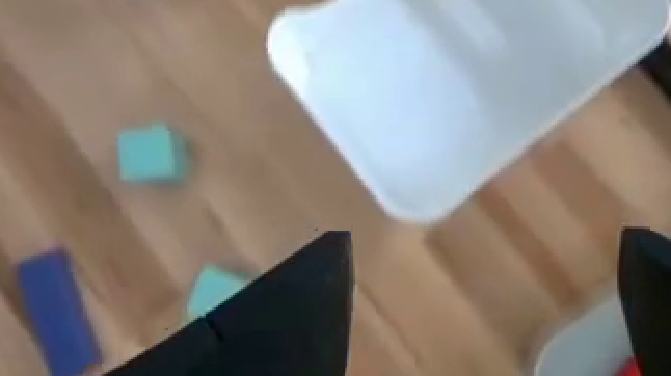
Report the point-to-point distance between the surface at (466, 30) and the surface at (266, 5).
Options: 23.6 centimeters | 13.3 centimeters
13.3 centimeters
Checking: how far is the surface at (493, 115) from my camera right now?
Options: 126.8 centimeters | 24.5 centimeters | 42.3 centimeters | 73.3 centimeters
42.3 centimeters
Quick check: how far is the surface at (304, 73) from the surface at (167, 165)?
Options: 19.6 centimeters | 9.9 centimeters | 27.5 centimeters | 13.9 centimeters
9.9 centimeters
